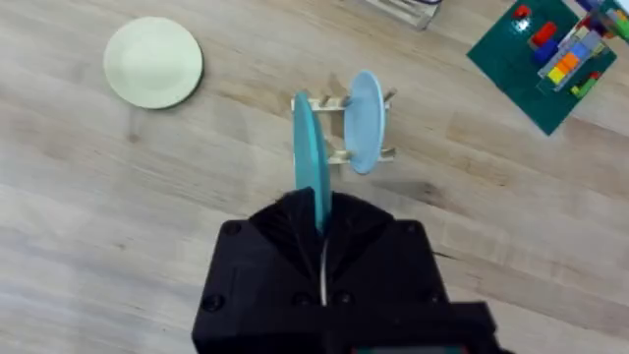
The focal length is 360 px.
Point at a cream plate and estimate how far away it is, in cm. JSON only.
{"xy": [153, 57], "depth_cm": 44.2}
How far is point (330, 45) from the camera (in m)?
0.472
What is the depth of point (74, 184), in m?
0.425
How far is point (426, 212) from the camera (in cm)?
47.1
